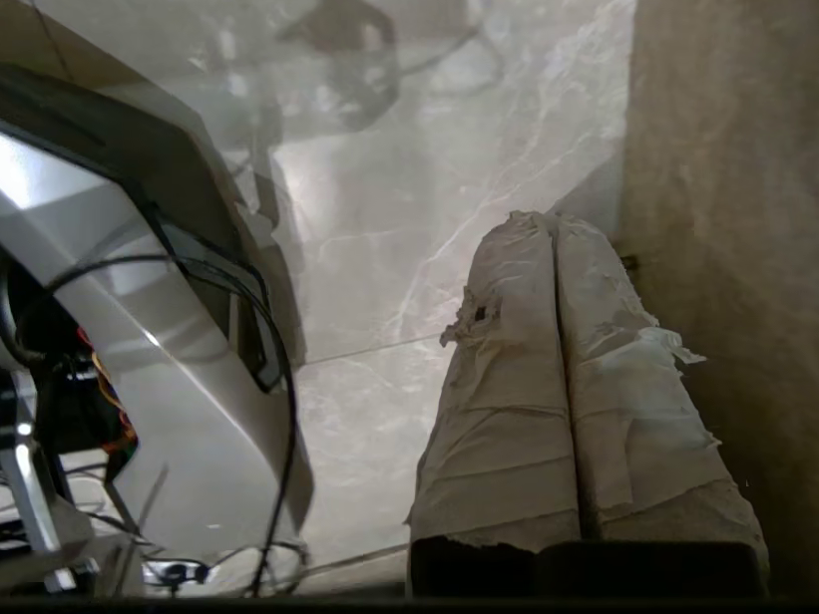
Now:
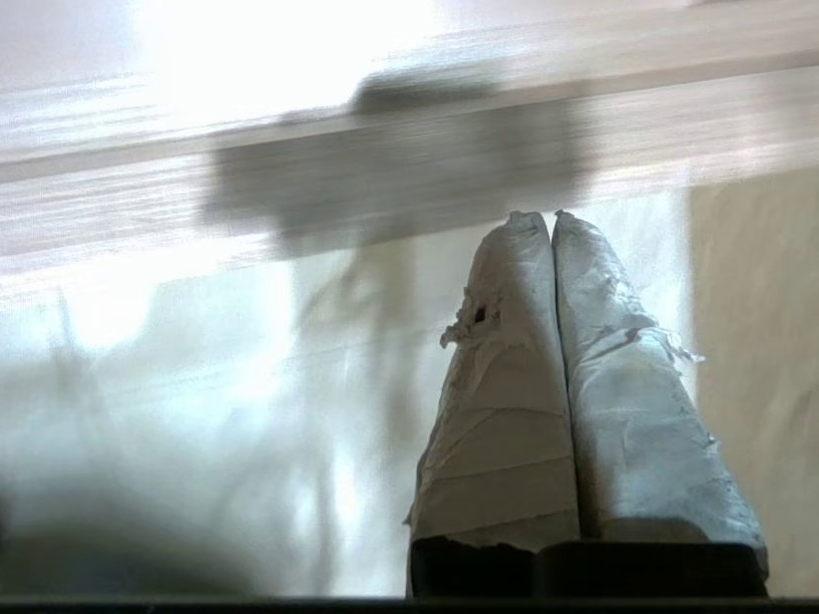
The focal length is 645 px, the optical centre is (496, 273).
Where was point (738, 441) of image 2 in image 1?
[683, 26]
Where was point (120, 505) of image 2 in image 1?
[61, 37]
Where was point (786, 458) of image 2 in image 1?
[725, 27]
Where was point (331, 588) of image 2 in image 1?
[284, 150]
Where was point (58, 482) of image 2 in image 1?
out of view
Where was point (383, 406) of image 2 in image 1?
out of view
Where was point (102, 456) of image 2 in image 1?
out of view
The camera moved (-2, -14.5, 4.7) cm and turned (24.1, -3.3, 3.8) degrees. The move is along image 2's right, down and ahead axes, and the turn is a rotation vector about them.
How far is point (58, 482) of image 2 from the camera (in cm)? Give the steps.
In image 1: out of view, so can't triangulate
Depth by eye ≈ 56.6 cm
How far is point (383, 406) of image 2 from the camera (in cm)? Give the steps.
In image 1: out of view, so can't triangulate
Depth by eye ≈ 61.9 cm
